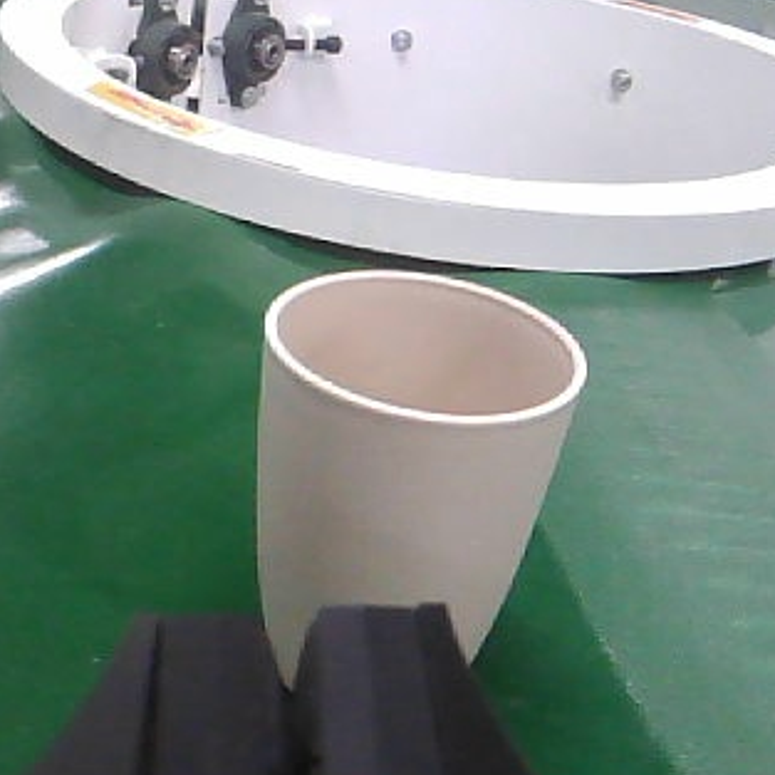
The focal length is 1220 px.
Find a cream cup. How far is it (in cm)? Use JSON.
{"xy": [417, 459], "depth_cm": 26.3}
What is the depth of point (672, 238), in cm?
59.9
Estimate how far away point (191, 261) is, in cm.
56.3
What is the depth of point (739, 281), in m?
0.625
